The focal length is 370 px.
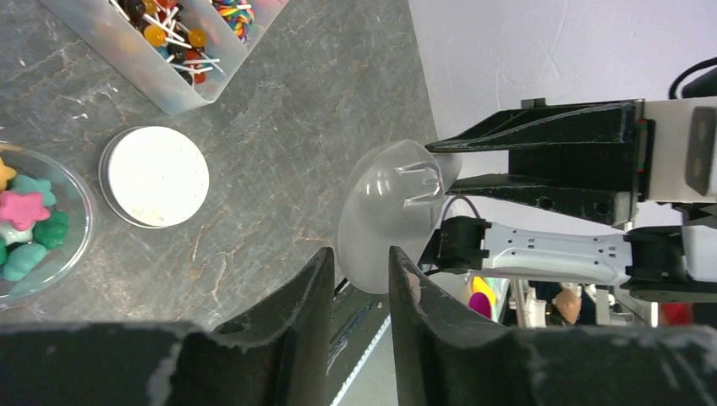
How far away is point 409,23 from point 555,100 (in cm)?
32.6

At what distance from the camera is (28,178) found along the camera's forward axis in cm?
22.2

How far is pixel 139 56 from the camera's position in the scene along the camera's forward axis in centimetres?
25.8

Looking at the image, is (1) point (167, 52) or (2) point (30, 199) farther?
(1) point (167, 52)

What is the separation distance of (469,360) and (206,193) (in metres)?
0.339

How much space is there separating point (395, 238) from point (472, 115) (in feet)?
2.192

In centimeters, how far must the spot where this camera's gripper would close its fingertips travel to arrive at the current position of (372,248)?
5.2

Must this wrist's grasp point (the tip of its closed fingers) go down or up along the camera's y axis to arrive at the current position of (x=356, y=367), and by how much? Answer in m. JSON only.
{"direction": "down", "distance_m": 0.215}

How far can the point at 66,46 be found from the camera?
25.5cm

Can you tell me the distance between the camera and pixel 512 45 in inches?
27.61

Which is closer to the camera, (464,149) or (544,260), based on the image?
(464,149)

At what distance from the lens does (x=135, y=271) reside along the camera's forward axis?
28.7 centimetres

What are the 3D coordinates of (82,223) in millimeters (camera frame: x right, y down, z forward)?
(-201, 14, 258)

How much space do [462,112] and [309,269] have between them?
30.24 inches

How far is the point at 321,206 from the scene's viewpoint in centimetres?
48.0

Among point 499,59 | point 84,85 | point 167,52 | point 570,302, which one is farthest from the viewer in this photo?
point 570,302

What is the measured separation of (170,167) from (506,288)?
127.8 centimetres

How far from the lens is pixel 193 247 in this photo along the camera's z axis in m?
0.328

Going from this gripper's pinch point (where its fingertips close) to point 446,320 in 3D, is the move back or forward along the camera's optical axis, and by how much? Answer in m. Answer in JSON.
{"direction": "back", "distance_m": 0.075}

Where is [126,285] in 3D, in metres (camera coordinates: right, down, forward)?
(-0.184, 0.063, 0.281)

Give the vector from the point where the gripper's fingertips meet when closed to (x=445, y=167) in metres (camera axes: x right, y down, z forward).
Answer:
(0.057, -0.043, 0.102)

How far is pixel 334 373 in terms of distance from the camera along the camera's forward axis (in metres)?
0.482

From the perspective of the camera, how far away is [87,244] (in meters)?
0.259

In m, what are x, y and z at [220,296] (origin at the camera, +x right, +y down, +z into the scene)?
(-0.138, 0.089, 0.349)

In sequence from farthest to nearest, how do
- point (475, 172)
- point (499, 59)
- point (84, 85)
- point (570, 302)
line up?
1. point (570, 302)
2. point (475, 172)
3. point (499, 59)
4. point (84, 85)

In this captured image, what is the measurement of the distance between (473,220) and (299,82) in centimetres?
33.2

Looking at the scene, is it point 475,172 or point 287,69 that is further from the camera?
point 475,172
